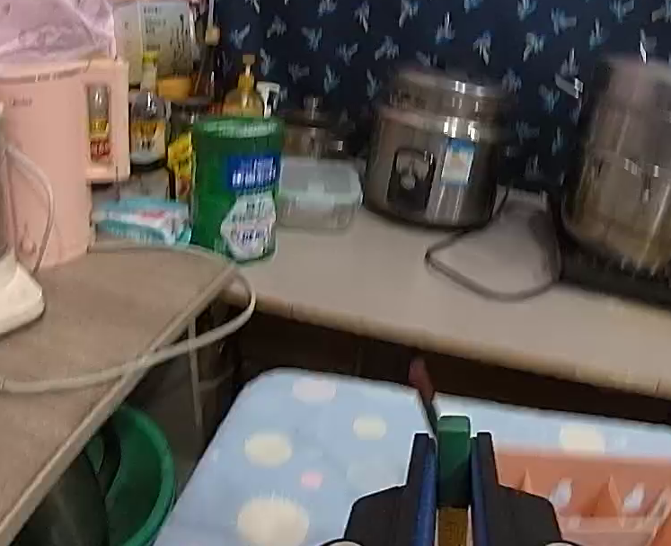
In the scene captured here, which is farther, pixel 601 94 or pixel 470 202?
pixel 470 202

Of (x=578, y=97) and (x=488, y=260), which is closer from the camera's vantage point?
(x=488, y=260)

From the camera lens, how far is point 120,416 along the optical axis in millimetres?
754

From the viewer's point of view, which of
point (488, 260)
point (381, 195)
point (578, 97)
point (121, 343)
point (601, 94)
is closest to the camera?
point (121, 343)

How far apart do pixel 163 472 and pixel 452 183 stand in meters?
0.625

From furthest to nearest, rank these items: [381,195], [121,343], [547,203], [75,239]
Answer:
[547,203] → [381,195] → [75,239] → [121,343]

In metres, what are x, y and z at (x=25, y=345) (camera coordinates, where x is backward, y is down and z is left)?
(-0.510, 0.068, 0.329)

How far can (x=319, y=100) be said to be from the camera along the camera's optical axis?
1.122 metres

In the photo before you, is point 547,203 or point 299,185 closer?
point 299,185

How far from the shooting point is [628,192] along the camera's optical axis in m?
0.728

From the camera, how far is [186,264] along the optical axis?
0.698 meters

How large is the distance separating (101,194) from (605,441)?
86.4cm

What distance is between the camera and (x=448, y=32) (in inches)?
41.28

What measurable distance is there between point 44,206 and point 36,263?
0.073m

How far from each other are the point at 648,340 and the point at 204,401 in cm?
68.5

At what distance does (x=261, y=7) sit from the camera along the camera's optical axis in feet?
3.768

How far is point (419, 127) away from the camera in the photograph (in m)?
0.862

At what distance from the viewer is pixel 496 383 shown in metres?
0.706

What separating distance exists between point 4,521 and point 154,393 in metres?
0.466

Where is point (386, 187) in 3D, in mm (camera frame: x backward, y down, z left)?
(-921, -144, -84)

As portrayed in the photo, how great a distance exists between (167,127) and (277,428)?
0.633 m

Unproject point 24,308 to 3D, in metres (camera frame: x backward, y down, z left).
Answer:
(-0.532, 0.032, 0.342)

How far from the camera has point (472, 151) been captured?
0.868m
